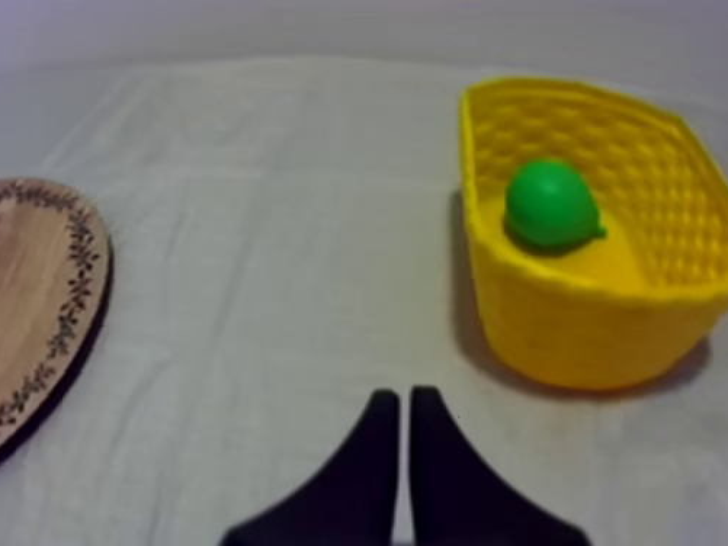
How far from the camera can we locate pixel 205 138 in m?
0.50

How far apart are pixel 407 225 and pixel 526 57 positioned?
32.7 cm

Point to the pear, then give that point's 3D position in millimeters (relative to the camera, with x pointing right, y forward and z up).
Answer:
(552, 205), at (126, 364, 46)

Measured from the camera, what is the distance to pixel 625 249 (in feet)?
1.33

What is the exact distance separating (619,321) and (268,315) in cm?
20.9

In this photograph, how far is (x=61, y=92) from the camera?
576 mm

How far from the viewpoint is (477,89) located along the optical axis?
366mm

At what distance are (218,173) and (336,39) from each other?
0.837 feet

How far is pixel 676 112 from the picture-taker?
58.7cm

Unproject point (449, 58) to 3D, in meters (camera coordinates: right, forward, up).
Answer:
(0.095, 0.618, 0.249)

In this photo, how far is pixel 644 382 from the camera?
0.32 meters

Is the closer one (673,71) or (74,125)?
(74,125)

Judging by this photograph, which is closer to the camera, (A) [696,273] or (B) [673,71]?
(A) [696,273]

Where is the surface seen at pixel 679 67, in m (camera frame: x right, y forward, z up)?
(0.379, 0.579, 0.255)

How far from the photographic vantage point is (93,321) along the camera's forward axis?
34.3 cm

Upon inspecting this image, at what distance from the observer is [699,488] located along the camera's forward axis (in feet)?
0.87

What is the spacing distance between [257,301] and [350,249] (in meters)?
0.08

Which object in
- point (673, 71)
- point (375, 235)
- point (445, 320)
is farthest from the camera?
point (673, 71)
